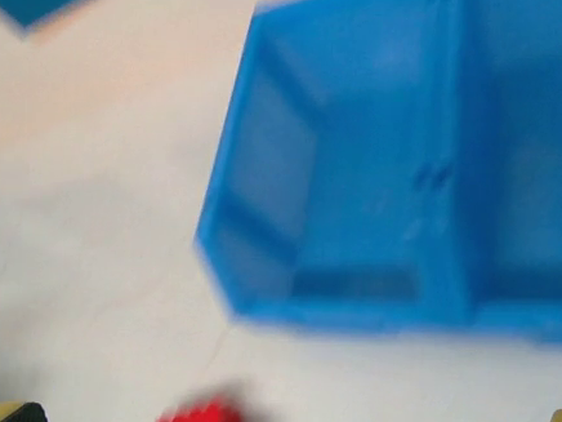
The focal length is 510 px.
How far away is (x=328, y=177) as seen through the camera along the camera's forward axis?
1.443 ft

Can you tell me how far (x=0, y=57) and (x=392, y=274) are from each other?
0.547 m

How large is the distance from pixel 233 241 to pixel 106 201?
27.8 cm

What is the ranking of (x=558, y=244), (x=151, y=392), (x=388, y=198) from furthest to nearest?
1. (x=151, y=392)
2. (x=388, y=198)
3. (x=558, y=244)

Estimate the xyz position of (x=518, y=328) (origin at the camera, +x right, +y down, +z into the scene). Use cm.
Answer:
(12.8, 6.3, 26.6)

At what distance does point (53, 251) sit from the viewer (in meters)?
0.596

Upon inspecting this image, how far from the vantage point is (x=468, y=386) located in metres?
0.311

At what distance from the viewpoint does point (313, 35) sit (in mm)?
417

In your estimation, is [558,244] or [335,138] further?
[335,138]

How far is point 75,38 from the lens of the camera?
1.954 feet

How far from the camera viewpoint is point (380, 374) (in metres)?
0.342

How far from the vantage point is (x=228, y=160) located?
35.8 centimetres

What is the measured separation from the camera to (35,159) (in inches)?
27.99

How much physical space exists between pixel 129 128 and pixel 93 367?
0.291m

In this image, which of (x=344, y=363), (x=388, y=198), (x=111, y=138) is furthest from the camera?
(x=111, y=138)

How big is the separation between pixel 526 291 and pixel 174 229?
0.327 m

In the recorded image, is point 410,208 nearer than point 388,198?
Yes

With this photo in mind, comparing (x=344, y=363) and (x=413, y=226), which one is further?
(x=344, y=363)

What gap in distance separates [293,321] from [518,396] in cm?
15.1

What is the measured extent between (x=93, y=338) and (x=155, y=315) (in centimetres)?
8.0

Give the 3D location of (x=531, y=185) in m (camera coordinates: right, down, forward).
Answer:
(0.172, -0.018, 0.346)

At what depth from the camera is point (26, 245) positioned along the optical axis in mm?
628

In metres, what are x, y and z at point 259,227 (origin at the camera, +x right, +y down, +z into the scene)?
(-0.016, 0.013, 0.394)
